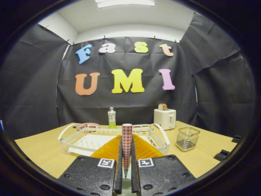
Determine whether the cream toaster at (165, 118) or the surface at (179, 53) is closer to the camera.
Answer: The cream toaster at (165, 118).
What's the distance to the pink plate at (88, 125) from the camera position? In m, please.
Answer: Around 0.658 metres.
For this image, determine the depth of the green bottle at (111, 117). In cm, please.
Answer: Around 60.7 centimetres.
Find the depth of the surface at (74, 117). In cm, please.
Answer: Around 79.2 centimetres.
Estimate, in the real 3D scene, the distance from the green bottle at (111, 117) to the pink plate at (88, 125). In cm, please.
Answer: Around 25.6 centimetres.
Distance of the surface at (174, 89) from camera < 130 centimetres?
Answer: Yes.
